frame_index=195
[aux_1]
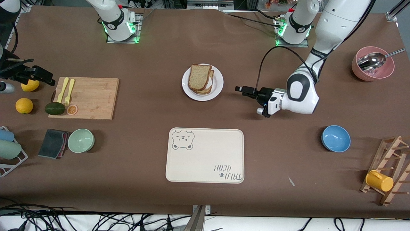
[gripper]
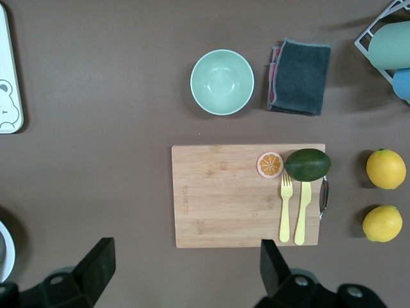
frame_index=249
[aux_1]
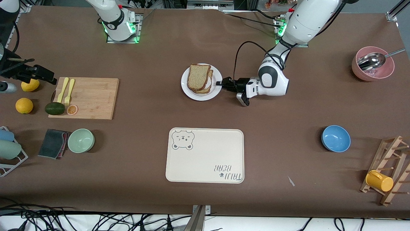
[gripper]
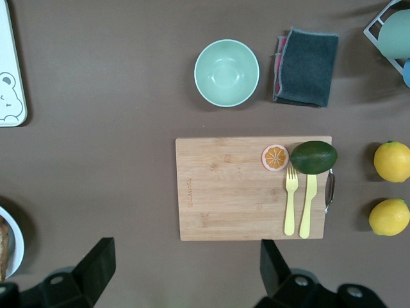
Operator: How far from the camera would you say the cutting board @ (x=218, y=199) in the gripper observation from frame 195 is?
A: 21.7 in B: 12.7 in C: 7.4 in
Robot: A
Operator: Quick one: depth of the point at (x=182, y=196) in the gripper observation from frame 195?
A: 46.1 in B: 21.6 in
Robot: B
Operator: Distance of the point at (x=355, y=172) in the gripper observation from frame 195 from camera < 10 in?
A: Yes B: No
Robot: B
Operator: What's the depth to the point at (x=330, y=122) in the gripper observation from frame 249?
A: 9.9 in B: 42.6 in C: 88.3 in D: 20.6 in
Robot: D
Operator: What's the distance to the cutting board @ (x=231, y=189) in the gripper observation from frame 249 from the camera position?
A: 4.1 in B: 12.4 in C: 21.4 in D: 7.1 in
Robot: C
